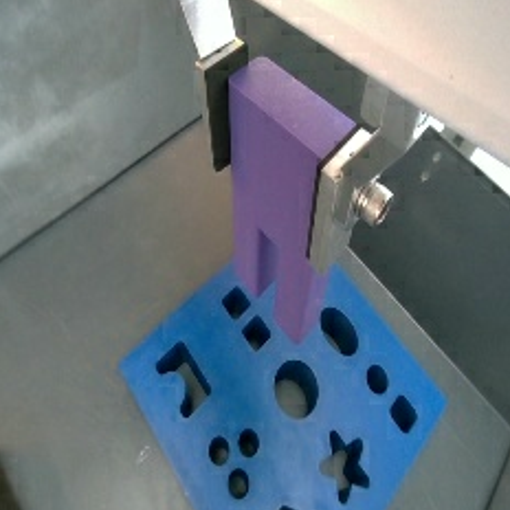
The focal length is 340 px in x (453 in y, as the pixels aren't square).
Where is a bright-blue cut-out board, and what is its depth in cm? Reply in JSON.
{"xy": [286, 471], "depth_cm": 29.9}
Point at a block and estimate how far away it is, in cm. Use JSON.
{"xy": [282, 132], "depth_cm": 12.3}
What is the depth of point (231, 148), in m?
0.15
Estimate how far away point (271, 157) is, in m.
0.13
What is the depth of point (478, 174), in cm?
32.9
